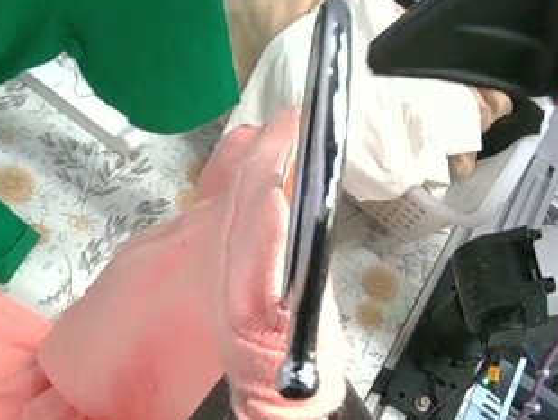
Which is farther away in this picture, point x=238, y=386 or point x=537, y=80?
That would be point x=537, y=80.
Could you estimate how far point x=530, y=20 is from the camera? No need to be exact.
Roughly 12 inches from the viewpoint.
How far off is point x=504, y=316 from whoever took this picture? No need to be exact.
Depth: 22 inches.
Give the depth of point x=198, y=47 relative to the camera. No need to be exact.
That's 19 inches.
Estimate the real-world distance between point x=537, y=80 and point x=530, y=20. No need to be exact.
Close to 1 inch.
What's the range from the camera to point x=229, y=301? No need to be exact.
Somewhere near 5 inches.
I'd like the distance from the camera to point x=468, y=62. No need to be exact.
Looks like 13 inches.
